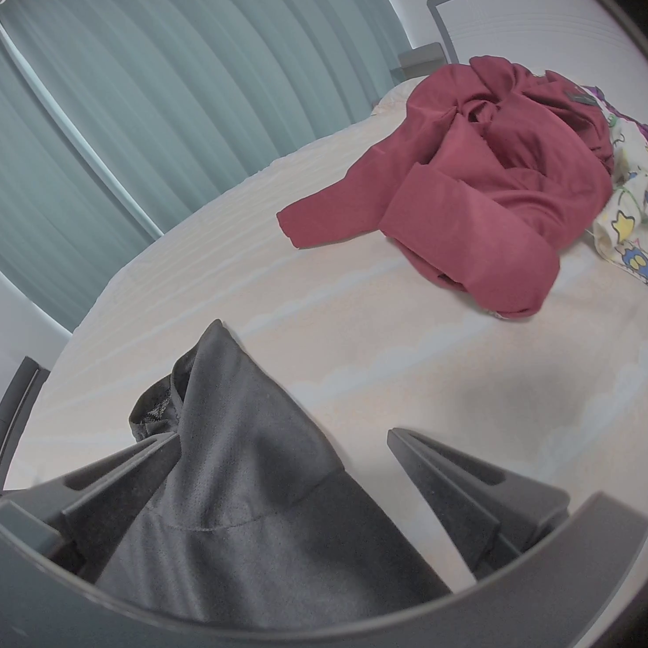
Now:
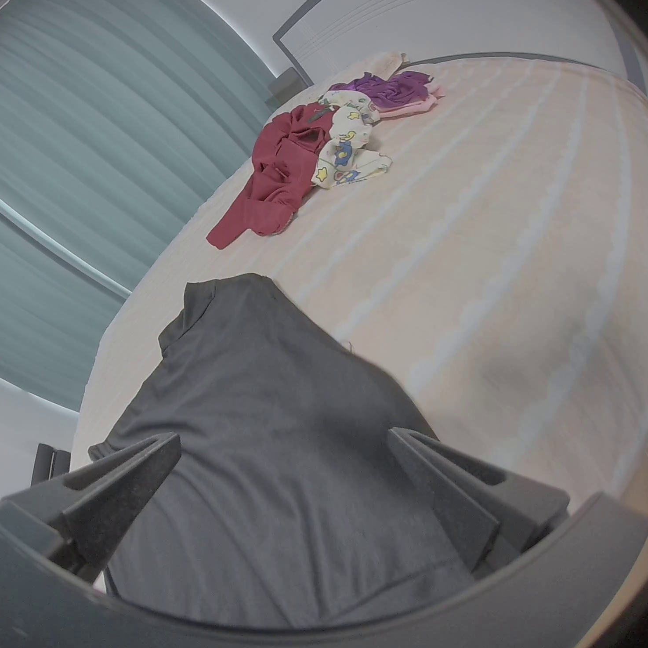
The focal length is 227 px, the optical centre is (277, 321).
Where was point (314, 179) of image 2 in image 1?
[604, 225]
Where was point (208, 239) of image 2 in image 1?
[281, 217]
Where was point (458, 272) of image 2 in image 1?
out of view
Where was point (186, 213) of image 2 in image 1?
[255, 165]
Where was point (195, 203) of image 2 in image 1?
[269, 156]
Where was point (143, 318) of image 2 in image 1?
[143, 293]
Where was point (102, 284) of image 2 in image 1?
[133, 214]
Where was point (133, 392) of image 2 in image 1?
[79, 431]
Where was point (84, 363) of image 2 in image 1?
[93, 291]
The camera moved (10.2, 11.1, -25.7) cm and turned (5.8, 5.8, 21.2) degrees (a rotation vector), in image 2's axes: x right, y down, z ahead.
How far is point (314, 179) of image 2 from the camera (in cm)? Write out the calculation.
Same point in image 1: (604, 225)
Lens distortion: too large to triangulate
Estimated depth ≈ 33.1 cm
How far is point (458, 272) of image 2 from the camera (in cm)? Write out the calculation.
Same point in image 1: out of view, so can't triangulate
Estimated depth ≈ 15.1 cm
